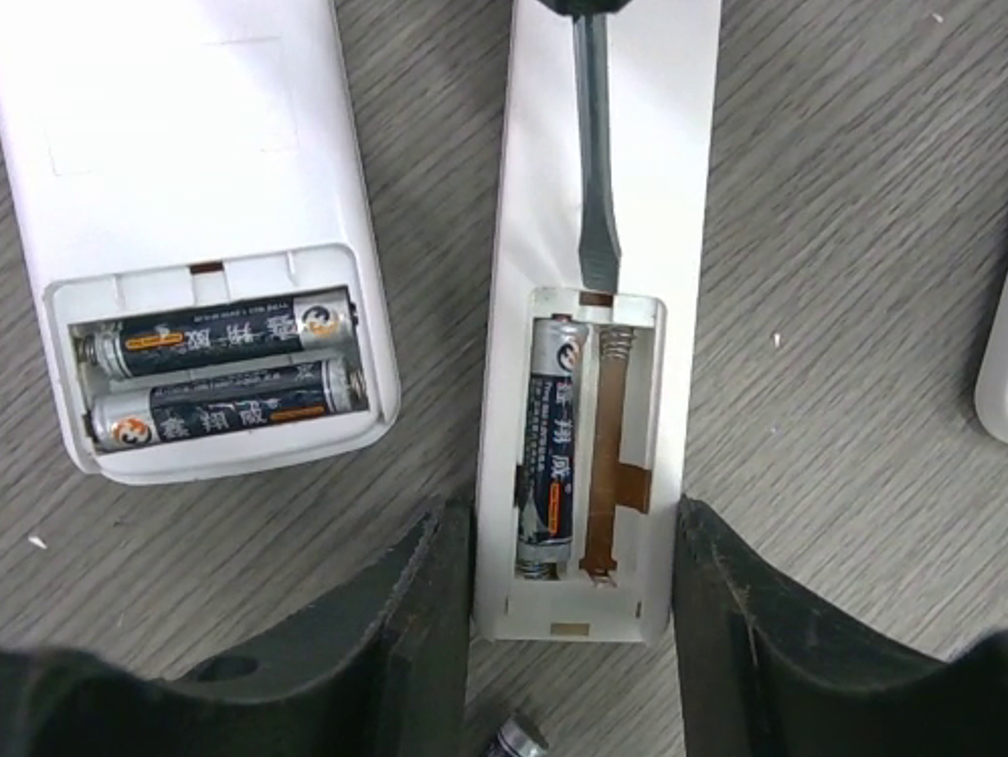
Input: Give me the longest visible dimension of the battery @ (302, 322). Use centimetres. Reply in plain English.
Output: I'd put the battery @ (302, 322) at 4.5 cm.
Input: What distance is the battery @ (302, 322) from the camera at, in centimetres? Reply in plain English.
Output: I'd estimate 13.4 cm.
